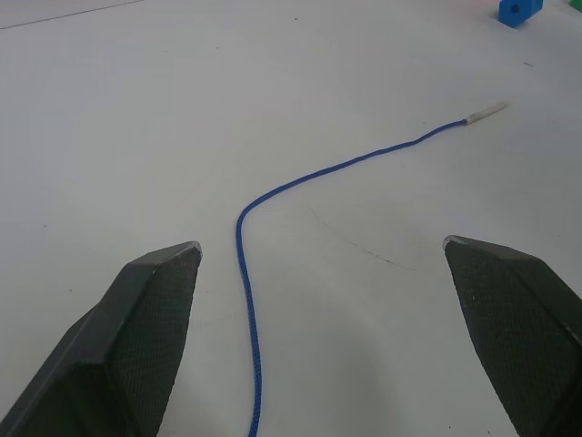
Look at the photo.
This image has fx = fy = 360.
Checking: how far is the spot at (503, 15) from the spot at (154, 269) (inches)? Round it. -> approx 16 in
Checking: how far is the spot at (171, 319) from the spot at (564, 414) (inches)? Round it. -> approx 3 in
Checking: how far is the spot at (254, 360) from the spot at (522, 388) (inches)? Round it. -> approx 3 in
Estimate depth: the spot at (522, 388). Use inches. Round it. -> Approximately 3 in.
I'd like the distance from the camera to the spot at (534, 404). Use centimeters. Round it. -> That's 7 cm.
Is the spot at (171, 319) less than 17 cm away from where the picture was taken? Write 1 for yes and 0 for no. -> 1
